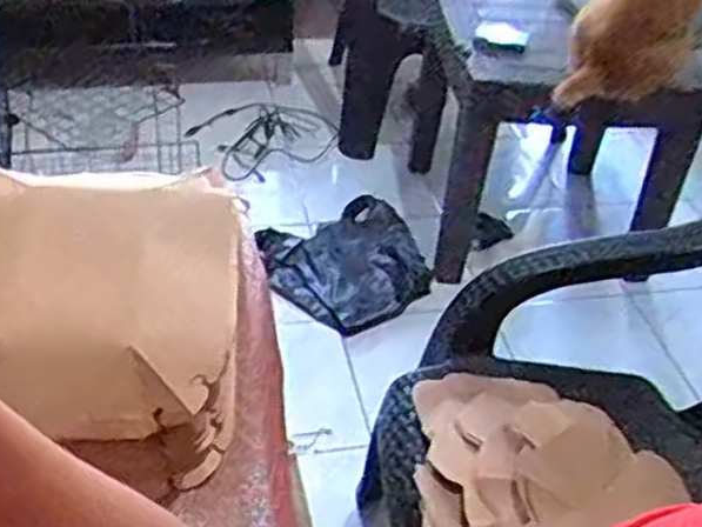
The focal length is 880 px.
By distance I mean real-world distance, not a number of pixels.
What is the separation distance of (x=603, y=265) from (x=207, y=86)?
4.589 ft

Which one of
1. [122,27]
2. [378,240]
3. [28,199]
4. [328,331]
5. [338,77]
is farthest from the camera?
[338,77]

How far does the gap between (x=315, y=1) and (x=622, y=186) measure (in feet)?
3.202

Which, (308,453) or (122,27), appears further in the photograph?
(122,27)

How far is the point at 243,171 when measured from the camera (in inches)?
84.80

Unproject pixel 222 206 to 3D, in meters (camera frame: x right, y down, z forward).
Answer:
(-0.082, -0.036, 0.561)

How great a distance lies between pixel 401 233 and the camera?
1896mm

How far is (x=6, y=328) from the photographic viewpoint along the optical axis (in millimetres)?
462

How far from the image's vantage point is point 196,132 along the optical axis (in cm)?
220.4

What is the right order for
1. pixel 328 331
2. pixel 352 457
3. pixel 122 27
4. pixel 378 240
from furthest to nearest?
pixel 122 27, pixel 378 240, pixel 328 331, pixel 352 457

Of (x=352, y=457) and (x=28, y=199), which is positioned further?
(x=352, y=457)

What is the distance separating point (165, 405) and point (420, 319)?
1302 mm

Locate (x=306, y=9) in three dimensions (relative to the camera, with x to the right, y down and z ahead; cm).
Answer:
(-12.5, -70.6, 245.6)

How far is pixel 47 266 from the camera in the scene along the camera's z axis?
0.484m

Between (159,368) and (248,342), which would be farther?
(248,342)

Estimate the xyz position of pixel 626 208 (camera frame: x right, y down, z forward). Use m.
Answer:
(0.665, -0.132, 2.135)

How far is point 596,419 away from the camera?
1.099 metres

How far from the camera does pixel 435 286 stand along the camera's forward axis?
173.7 centimetres

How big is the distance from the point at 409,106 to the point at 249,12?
613 mm

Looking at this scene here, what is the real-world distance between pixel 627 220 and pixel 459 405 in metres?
1.306

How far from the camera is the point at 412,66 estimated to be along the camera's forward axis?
6.385 ft

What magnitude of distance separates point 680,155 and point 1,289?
182.7cm

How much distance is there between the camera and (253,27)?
2360mm
